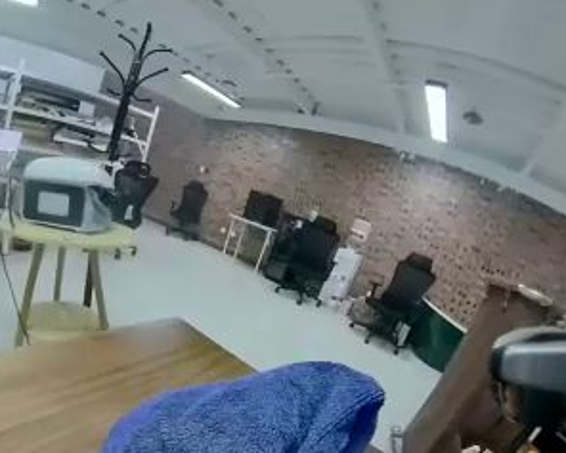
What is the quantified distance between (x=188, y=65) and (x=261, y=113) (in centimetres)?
144.5

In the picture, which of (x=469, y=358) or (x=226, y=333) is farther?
(x=226, y=333)

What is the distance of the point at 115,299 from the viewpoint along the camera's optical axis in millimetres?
1910

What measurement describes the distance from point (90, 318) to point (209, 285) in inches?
76.62

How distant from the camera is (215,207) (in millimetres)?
5414

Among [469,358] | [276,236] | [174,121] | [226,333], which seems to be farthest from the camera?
[174,121]

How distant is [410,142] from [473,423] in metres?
4.001

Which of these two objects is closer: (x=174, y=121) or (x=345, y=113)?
(x=345, y=113)

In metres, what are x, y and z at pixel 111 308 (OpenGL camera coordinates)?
(-1.198, -0.519, -1.751)

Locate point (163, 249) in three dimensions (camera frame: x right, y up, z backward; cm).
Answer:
(-165.1, -26.0, -385.3)

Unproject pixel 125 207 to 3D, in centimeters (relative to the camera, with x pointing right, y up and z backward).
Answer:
(-160.6, 27.4, -281.7)

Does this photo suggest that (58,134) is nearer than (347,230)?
Yes

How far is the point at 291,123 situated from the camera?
498.4 centimetres

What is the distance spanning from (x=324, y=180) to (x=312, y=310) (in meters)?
2.087

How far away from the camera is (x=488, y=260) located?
3592 mm

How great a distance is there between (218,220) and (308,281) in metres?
2.177

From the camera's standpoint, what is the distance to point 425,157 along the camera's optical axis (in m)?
4.100

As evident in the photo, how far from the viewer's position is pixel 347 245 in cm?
429.6

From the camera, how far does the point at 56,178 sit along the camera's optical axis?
0.839 metres

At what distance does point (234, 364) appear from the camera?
37.2 cm

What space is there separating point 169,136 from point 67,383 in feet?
20.546

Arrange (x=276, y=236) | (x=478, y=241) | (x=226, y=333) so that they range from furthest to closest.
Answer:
(x=276, y=236) > (x=478, y=241) > (x=226, y=333)

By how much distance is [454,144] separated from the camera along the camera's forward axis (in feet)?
12.875
